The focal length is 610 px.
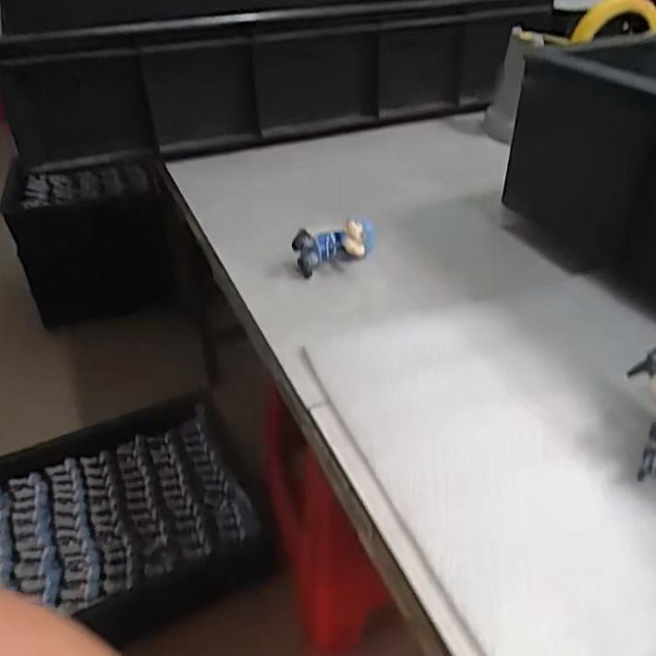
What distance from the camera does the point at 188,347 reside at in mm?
1617

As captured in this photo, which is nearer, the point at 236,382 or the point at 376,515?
the point at 376,515

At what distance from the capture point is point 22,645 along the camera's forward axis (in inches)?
9.81

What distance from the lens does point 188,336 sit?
1.631 m

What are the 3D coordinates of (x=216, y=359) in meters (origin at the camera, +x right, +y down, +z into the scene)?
(-0.269, 0.077, 1.461)

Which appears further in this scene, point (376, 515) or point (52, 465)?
point (52, 465)

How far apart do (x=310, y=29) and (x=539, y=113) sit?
282mm

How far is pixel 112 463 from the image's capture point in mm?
1166

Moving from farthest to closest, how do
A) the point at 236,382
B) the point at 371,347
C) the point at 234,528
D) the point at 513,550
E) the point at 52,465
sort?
the point at 236,382 > the point at 52,465 > the point at 234,528 > the point at 371,347 > the point at 513,550

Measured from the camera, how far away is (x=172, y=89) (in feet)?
2.252

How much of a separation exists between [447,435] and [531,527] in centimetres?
5.9

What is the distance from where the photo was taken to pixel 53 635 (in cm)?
25.8

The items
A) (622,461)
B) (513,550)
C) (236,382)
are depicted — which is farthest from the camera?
(236,382)

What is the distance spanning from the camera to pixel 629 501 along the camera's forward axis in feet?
0.868

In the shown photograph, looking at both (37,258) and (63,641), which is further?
(37,258)

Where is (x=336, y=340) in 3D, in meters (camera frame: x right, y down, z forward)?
(0.005, 0.008, 0.365)

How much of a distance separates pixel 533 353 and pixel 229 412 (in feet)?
4.122

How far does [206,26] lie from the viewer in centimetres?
55.4

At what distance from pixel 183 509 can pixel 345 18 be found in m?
0.833

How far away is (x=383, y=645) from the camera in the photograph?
97.6cm

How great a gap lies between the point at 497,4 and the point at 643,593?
2.026ft

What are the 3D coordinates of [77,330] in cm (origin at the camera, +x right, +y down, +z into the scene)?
(-72.9, 0.7, 175.9)

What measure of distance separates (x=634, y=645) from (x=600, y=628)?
0.038 feet
